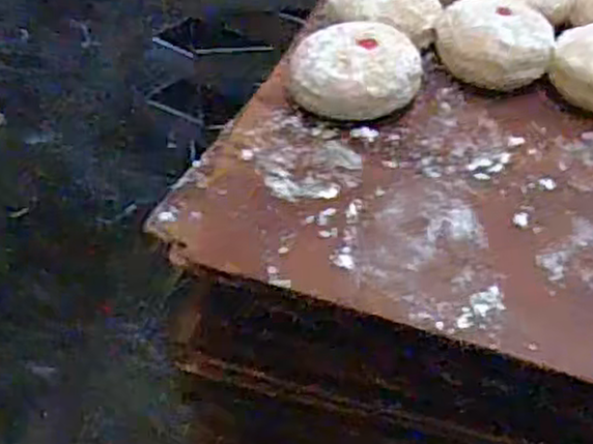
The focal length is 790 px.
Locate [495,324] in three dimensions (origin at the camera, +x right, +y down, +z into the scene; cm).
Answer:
(10.3, 5.3, 40.6)

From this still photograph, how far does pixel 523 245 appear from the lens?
44.8 centimetres

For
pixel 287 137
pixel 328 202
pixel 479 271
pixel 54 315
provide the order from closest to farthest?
pixel 479 271 → pixel 328 202 → pixel 287 137 → pixel 54 315

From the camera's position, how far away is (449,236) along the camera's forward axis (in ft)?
1.487

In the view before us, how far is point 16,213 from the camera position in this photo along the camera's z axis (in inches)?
57.79

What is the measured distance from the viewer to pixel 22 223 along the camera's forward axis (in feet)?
4.837

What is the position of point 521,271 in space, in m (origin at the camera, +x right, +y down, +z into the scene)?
(0.125, 0.028, 0.433)

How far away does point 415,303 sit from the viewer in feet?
1.365

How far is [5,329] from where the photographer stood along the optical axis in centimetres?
143.7

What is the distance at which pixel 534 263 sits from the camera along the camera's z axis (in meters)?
0.439

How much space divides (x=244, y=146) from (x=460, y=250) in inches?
6.28

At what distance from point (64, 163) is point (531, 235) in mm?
1216

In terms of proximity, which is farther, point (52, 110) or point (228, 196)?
point (52, 110)

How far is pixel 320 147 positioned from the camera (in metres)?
0.516

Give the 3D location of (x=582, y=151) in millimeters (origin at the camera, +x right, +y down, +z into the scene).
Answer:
(190, -47, 514)

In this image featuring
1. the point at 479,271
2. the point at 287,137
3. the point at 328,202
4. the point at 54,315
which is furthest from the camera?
the point at 54,315

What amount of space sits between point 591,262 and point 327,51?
0.721ft

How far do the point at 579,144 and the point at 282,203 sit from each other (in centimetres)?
20.8

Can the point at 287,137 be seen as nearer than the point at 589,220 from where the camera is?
No

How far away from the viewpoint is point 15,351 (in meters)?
1.433

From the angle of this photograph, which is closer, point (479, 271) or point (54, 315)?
point (479, 271)

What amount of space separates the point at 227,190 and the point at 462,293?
15.5 cm

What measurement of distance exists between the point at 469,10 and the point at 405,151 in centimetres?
13.4
